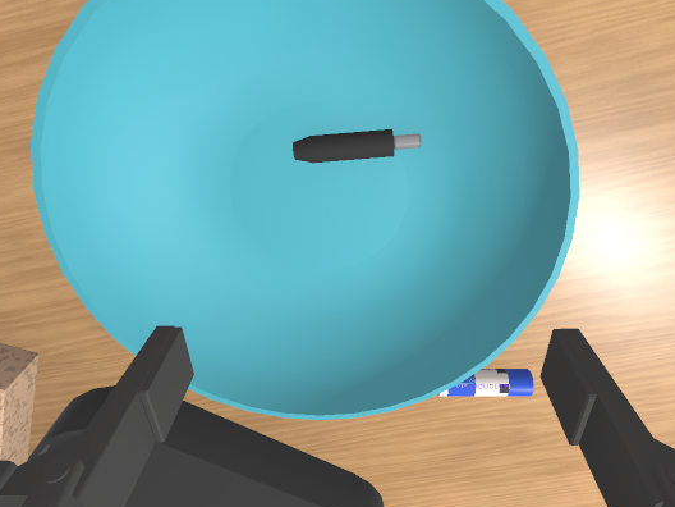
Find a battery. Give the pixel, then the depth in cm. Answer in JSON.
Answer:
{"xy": [495, 384], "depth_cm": 23.3}

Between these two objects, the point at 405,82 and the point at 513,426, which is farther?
the point at 513,426

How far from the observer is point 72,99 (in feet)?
0.486

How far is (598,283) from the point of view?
0.215 metres

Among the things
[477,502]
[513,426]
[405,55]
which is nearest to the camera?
[405,55]

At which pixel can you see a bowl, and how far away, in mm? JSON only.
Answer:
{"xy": [276, 233], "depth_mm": 205}

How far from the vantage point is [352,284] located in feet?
0.708

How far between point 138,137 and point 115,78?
2.5cm

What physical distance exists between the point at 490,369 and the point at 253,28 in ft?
0.654

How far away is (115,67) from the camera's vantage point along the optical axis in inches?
5.90

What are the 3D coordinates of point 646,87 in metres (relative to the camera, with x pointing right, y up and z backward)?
(0.124, 0.066, -0.169)

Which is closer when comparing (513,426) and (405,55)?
(405,55)

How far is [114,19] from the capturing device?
13.5 centimetres

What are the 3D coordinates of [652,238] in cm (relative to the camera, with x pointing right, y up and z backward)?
(14.9, 0.7, -20.1)

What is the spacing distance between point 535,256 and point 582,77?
7.3 centimetres

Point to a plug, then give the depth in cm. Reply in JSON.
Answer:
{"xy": [353, 146], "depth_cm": 17.2}

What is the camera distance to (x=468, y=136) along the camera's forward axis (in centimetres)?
17.0

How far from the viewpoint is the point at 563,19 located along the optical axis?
0.159 m

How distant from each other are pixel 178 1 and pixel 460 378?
0.574 feet

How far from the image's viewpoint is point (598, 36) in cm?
16.1
